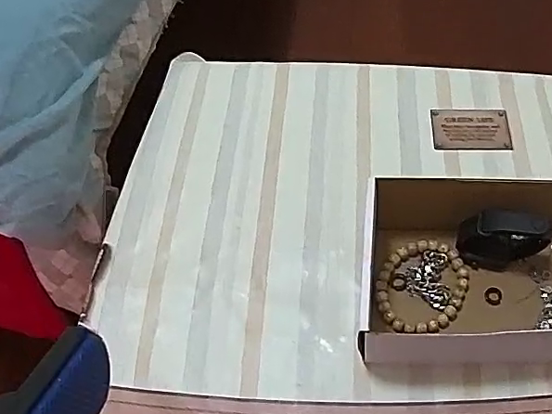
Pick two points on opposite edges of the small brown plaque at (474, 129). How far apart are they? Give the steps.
True size ≈ 7.5 cm
Edge pixels: (432, 129), (509, 129)
Apparent size = 509 − 432 = 77 px
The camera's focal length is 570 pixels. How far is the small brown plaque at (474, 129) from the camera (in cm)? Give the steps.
Distance from the camera = focal length × true size ÷ apparent size = 570 × 7.5 ÷ 77 = 55.5 cm
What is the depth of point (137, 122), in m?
0.687
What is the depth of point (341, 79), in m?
0.572
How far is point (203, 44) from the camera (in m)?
1.286
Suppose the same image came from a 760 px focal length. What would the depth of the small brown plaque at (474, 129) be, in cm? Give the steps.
Distance from the camera = focal length × true size ÷ apparent size = 760 × 7.5 ÷ 77 = 74.0 cm
